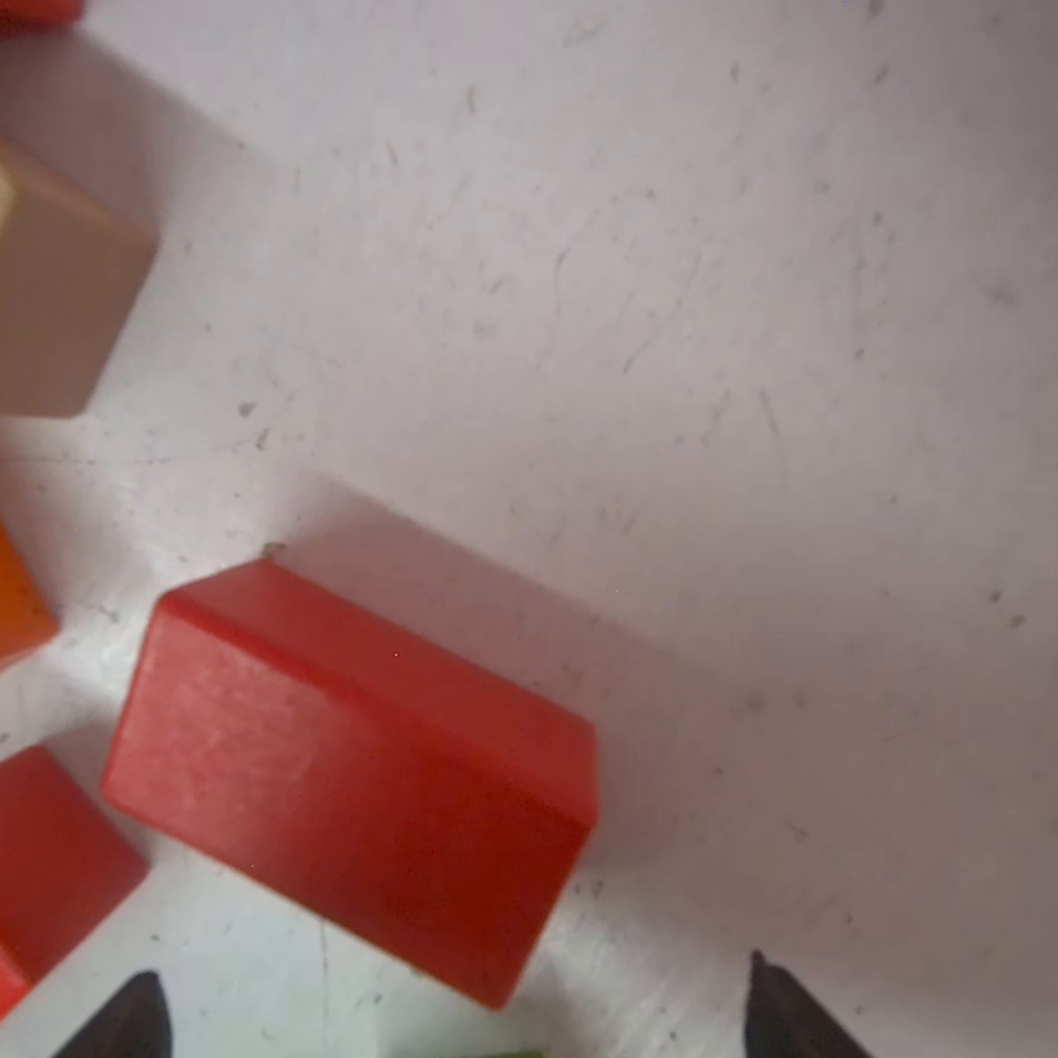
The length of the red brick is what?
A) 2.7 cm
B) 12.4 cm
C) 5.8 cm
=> C)
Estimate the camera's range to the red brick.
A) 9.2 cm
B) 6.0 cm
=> A)
